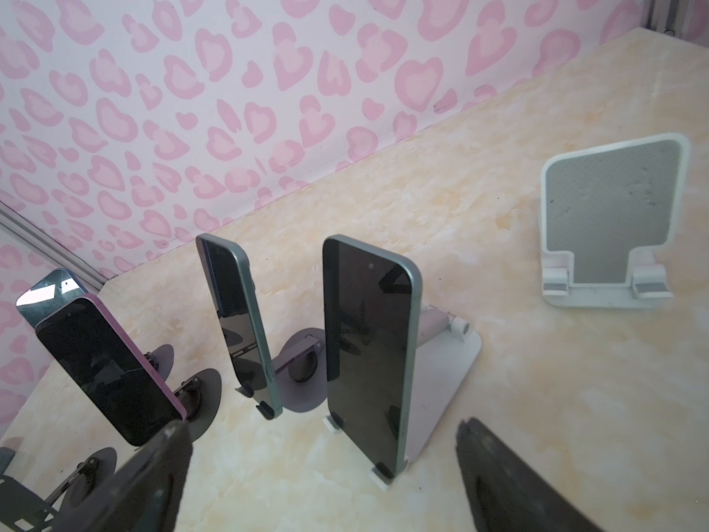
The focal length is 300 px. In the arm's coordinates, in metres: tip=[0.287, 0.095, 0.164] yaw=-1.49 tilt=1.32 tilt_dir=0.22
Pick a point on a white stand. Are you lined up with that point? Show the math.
White stand: at (614, 187)
Where the gripper would land if lowered straight down: (437, 518)
Gap right in the picture ≈ 0.165 m
Gap up in the picture ≈ 0.129 m
Picture right, in the arm's axes = (cos(yaw), sin(yaw)) = (cos(-1.49), sin(-1.49)) = (0.081, -0.997)
Picture up, in the arm's axes = (-sin(yaw), cos(yaw)) = (0.997, 0.081)
Move = gap right × picture right + gap up × picture up = 0.165 × (0.081, -0.997) + 0.129 × (0.997, 0.081) = (0.142, -0.154) m
Target = tip + move = (0.287, 0.095) + (0.142, -0.154) = (0.429, -0.059) m
Length of the move = √(0.142² + (-0.154)²) = 0.209 m
Lined up (within 0.02 m)? 0.209 ≥ 0.02, so no
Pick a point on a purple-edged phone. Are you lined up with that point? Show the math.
Purple-edged phone: at (82, 335)
Where the gripper would land if lowered straight down: (437, 518)
Gap right in the picture ≈ -0.247 m
Gap up in the picture ≈ 0.124 m
Picture right, in the arm's axes = (cos(yaw), sin(yaw)) = (cos(-1.49), sin(-1.49)) = (0.081, -0.997)
Picture up, in the arm's axes = (-sin(yaw), cos(yaw)) = (0.997, 0.081)
Move = gap right × picture right + gap up × picture up = -0.247 × (0.081, -0.997) + 0.124 × (0.997, 0.081) = (0.104, 0.256) m
Target = tip + move = (0.287, 0.095) + (0.104, 0.256) = (0.391, 0.351) m
Length of the move = √(0.104² + 0.256²) = 0.276 m
Lined up (within 0.02 m)? 0.276 ≥ 0.02, so no
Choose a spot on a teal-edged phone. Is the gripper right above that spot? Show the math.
Teal-edged phone: at (224, 259)
Where the gripper would land if lowered straight down: (437, 518)
Gap right in the picture ≈ -0.076 m
Gap up in the picture ≈ 0.123 m
Picture right, in the arm's axes = (cos(yaw), sin(yaw)) = (cos(-1.49), sin(-1.49)) = (0.081, -0.997)
Picture up, in the arm's axes = (-sin(yaw), cos(yaw)) = (0.997, 0.081)
Move = gap right × picture right + gap up × picture up = -0.076 × (0.081, -0.997) + 0.123 × (0.997, 0.081) = (0.116, 0.086) m
Target = tip + move = (0.287, 0.095) + (0.116, 0.086) = (0.403, 0.181) m
Length of the move = √(0.116² + 0.086²) = 0.144 m
Lined up (within 0.02 m)? 0.144 ≥ 0.02, so no
